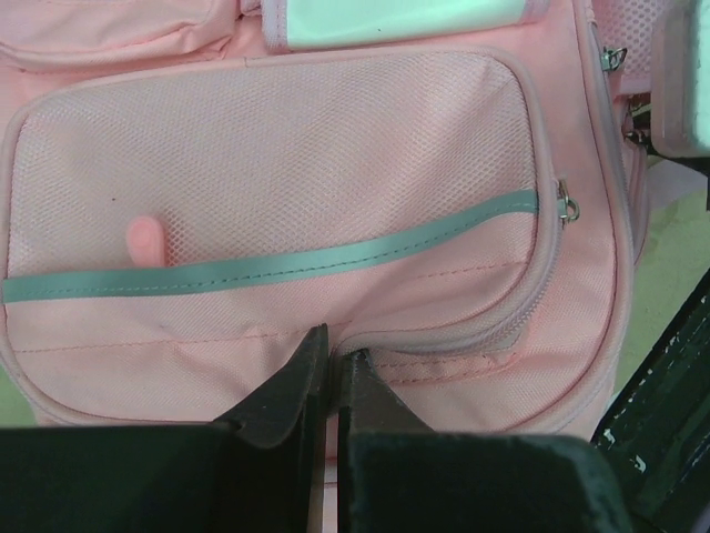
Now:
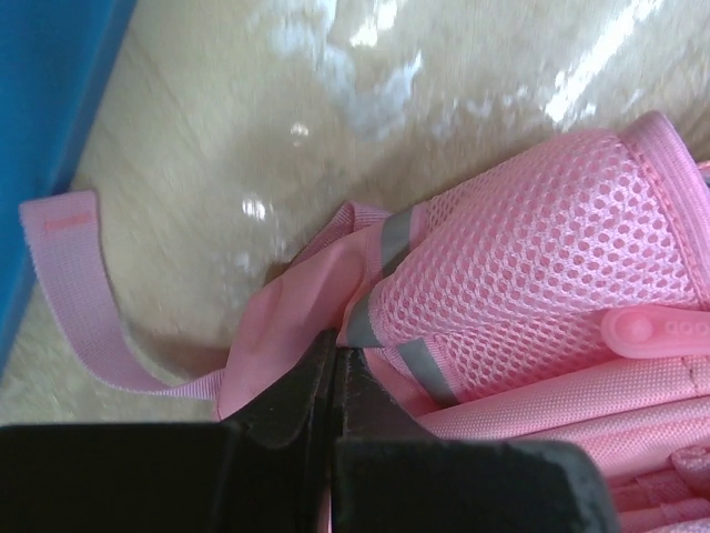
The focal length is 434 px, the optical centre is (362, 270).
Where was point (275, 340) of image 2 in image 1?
out of view
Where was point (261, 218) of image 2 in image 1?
out of view
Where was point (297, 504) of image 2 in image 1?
on the gripper
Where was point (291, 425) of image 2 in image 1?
on the gripper
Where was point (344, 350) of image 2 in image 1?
on the gripper
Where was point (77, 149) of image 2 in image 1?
out of view
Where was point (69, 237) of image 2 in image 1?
out of view
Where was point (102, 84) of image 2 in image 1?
out of view
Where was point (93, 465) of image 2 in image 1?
on the gripper
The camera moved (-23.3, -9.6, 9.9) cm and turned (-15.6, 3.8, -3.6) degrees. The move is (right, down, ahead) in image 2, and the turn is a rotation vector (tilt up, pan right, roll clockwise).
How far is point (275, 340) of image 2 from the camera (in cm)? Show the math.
Match in image 1: out of view, so can't triangulate
Estimated depth ≈ 14.6 cm
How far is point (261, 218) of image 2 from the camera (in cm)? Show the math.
Match in image 1: out of view, so can't triangulate
Estimated depth ≈ 16.3 cm
